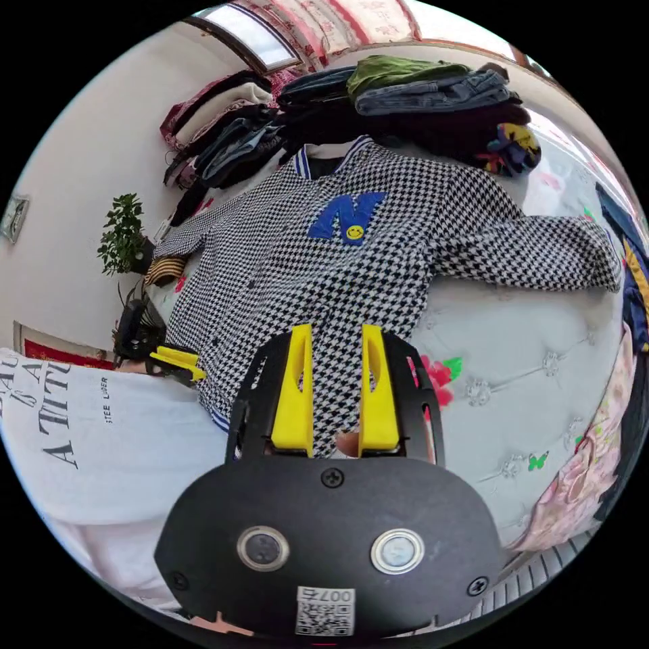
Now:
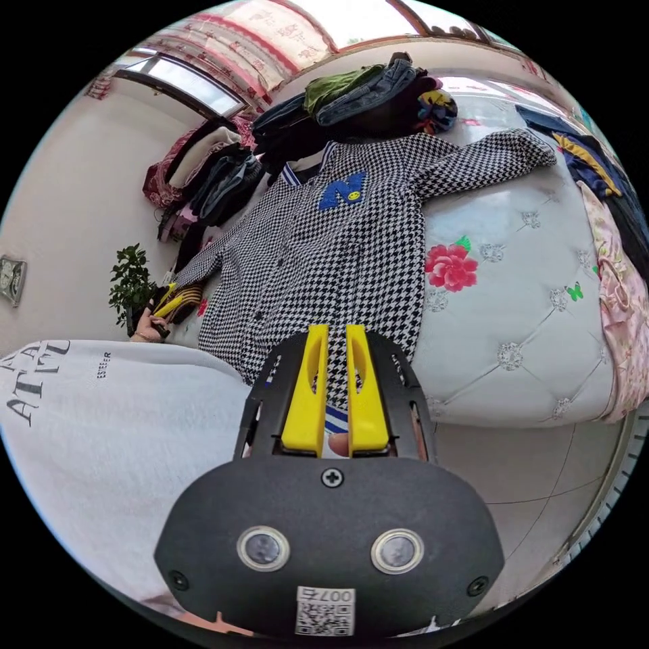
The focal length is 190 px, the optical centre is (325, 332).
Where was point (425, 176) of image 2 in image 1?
[454, 250]
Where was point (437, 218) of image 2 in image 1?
[442, 316]
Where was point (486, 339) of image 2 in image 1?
hidden
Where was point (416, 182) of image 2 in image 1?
[437, 252]
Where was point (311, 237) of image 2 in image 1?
[288, 269]
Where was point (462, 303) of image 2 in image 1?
hidden
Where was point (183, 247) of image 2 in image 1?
[183, 201]
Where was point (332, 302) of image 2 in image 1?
hidden
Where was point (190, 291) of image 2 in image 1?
[173, 262]
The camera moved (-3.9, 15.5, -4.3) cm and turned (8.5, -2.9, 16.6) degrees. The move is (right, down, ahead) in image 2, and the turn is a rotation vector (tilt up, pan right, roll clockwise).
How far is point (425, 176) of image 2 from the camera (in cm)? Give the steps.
Match in image 1: (454, 250)
Lens distortion: too large to triangulate
Estimated depth ≈ 22.7 cm
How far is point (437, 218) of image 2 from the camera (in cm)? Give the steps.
Match in image 1: (442, 316)
Lens distortion: too large to triangulate
Estimated depth ≈ 25.4 cm
